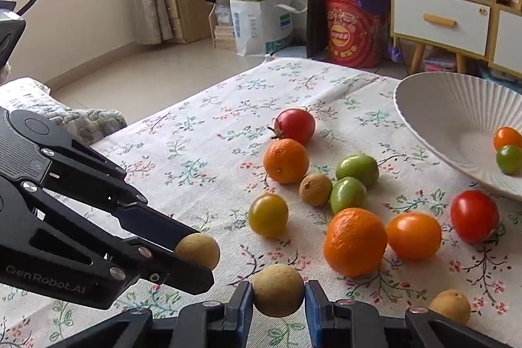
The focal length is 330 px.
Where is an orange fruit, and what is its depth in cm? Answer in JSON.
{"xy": [356, 239], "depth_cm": 18.0}
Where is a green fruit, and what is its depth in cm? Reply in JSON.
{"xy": [348, 193], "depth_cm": 22.9}
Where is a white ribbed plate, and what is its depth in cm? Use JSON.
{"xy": [455, 113], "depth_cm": 29.9}
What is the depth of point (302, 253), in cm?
22.2
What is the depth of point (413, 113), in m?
0.269
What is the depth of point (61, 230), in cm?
11.6
